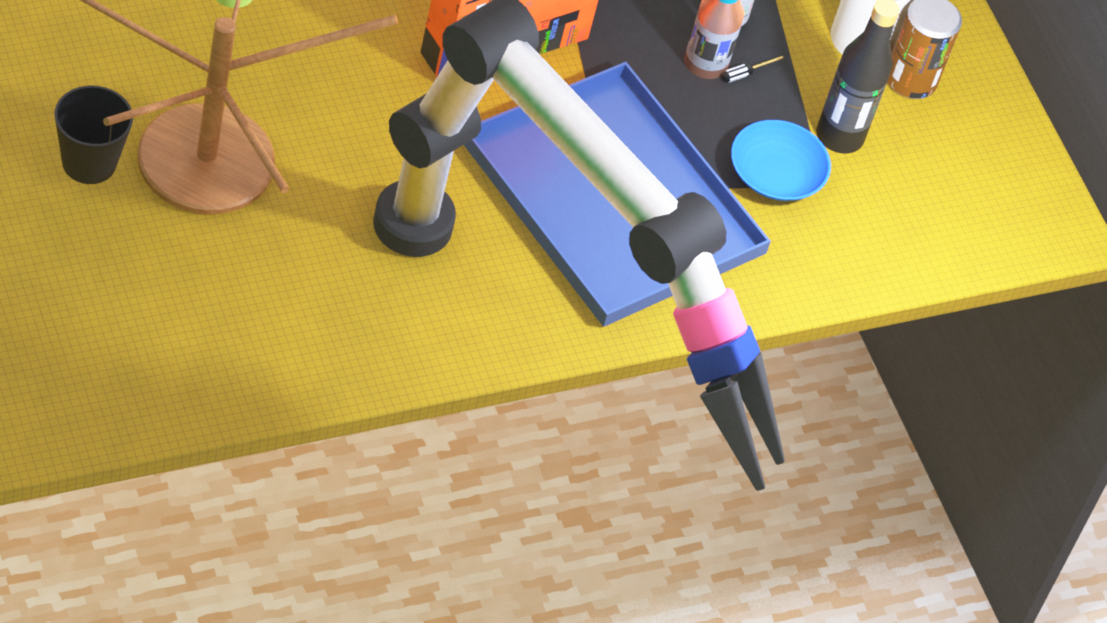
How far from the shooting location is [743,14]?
4.194 m

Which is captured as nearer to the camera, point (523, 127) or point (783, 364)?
point (523, 127)

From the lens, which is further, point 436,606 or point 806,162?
point 436,606

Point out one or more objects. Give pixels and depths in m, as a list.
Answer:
- bowl (780,160): 4.192 m
- screwdriver (743,70): 4.253 m

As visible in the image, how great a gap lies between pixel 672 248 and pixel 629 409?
1.438 meters

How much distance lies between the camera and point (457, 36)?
145.93 inches

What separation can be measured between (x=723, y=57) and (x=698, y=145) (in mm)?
117

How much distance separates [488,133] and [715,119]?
0.916ft

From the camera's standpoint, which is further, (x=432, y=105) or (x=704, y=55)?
(x=704, y=55)

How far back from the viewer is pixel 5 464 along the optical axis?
3.767 m

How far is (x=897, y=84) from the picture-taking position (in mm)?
4279

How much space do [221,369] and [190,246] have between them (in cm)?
17.1

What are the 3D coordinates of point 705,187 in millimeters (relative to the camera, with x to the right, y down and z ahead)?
(178, -145, 4149)

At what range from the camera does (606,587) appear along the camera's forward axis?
16.051 feet

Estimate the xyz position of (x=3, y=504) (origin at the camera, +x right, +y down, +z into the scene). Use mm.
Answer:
(-584, 204, 3767)

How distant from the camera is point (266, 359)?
153.73 inches

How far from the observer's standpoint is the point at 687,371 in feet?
16.852

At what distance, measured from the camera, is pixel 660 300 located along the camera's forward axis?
404.0 cm
